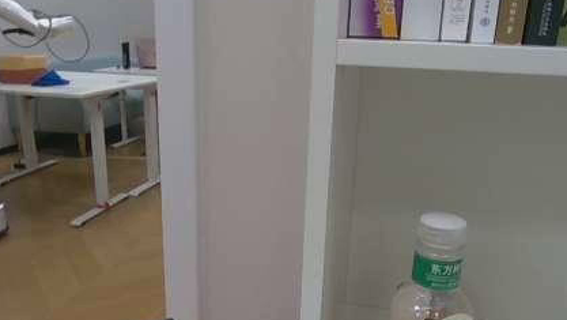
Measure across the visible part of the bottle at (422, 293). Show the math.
Real size ≈ 5.8 cm
Edges: (397, 291), (466, 298)
Size in pixels = √((466 - 397)² + (298 - 291)²) = 69 px
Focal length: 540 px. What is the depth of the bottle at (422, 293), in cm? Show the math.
Distance = focal length · real size / size in pixels = 540 · 5.8 / 69 = 45.4 cm
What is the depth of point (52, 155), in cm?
413.4
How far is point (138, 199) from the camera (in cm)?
335.2
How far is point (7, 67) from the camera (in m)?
2.90
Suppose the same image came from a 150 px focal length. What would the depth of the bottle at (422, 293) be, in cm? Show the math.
Distance = focal length · real size / size in pixels = 150 · 5.8 / 69 = 12.6 cm
